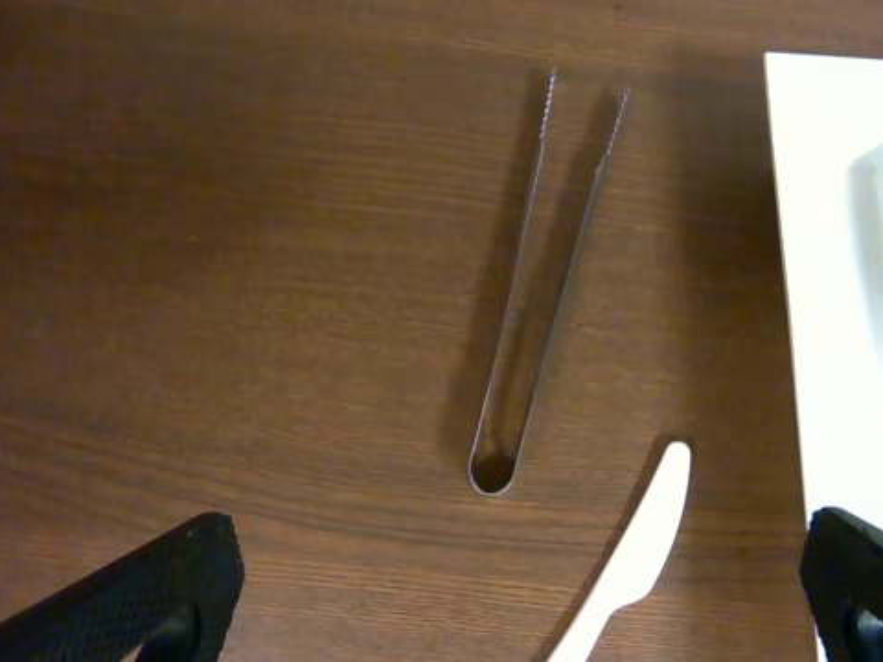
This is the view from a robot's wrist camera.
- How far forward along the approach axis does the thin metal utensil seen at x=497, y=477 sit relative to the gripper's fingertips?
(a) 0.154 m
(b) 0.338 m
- (a) 0.154 m
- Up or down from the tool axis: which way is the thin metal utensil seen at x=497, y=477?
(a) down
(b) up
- (a) down
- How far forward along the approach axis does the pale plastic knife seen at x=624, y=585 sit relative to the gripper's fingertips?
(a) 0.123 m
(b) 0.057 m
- (a) 0.123 m
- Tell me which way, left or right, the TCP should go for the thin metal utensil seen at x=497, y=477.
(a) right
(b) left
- (b) left
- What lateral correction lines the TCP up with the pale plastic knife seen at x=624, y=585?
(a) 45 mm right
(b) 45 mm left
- (a) 45 mm right
